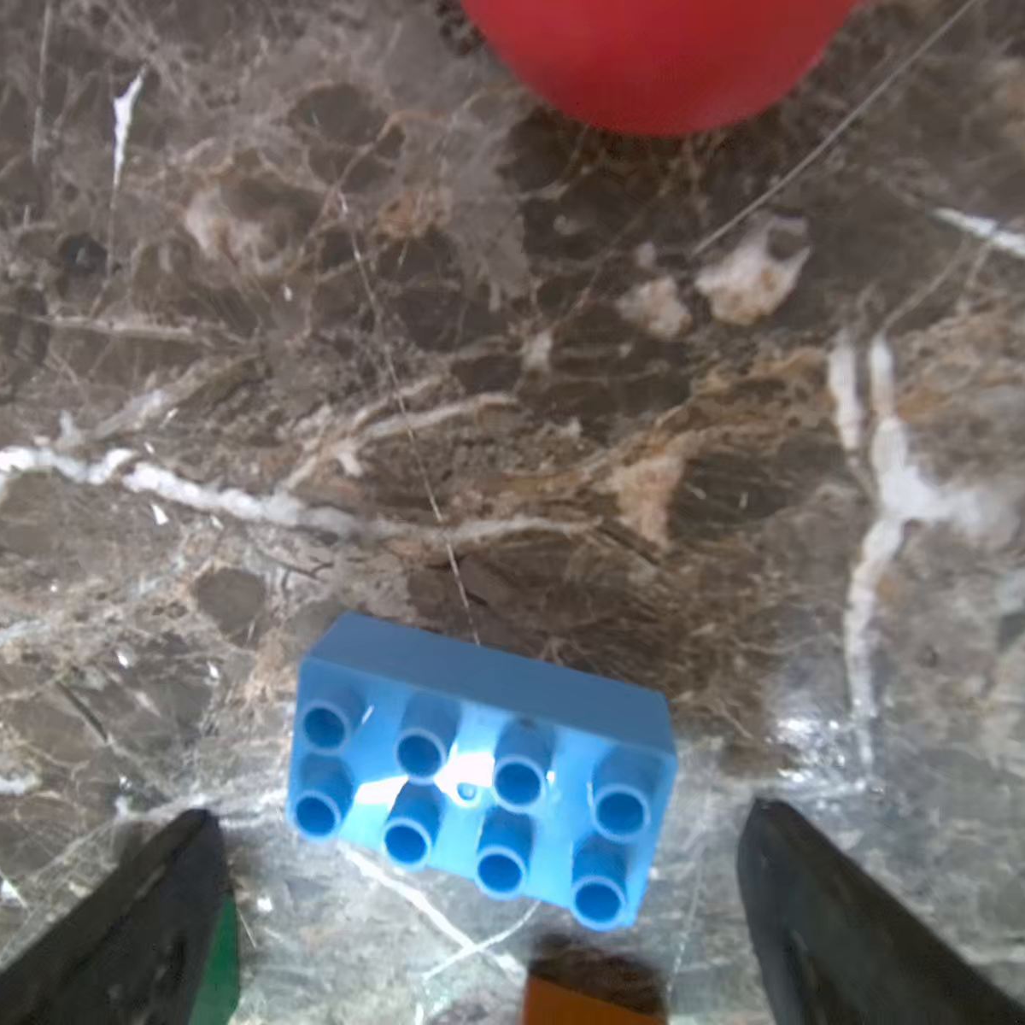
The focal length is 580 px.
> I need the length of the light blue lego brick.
61mm
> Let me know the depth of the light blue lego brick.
94mm
